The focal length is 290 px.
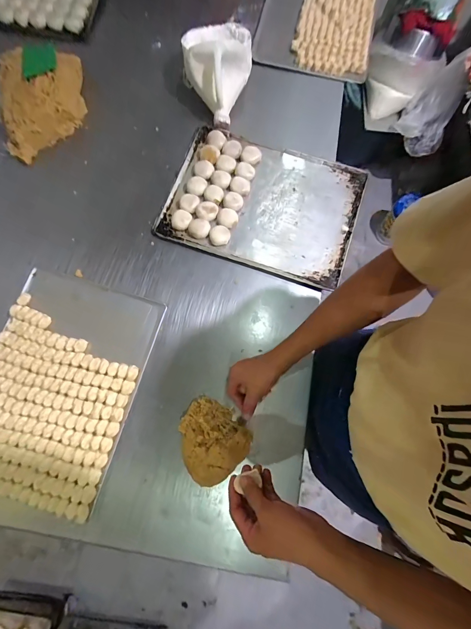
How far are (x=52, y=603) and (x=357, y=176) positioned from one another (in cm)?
205.7

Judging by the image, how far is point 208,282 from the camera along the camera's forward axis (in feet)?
2.246

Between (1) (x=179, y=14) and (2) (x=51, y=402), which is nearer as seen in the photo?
(2) (x=51, y=402)

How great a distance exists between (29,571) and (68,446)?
51.80 inches

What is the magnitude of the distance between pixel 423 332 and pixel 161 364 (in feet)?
1.675

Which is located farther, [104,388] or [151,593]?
[151,593]

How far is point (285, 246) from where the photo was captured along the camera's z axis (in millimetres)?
706

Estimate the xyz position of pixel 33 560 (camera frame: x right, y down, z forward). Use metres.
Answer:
(-0.950, 1.153, 1.338)

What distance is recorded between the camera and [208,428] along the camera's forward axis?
0.565 metres

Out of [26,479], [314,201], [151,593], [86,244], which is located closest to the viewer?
[26,479]

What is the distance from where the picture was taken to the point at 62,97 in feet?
2.458

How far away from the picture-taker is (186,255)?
0.698 metres

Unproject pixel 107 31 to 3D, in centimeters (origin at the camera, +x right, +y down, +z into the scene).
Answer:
(-40.1, -88.7, 89.5)

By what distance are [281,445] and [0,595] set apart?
163.8 centimetres

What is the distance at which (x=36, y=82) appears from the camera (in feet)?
2.401

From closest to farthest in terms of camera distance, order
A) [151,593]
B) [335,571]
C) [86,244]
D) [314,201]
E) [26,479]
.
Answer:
[335,571] < [26,479] < [314,201] < [86,244] < [151,593]

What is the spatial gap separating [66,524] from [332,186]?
967mm

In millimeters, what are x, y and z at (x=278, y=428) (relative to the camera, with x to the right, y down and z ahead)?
(92, 244, 611)

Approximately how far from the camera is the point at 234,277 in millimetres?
688

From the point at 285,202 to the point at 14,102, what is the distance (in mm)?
765

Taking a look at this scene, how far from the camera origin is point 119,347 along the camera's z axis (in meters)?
0.656

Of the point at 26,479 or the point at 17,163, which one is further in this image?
the point at 17,163

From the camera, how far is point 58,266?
0.823 meters
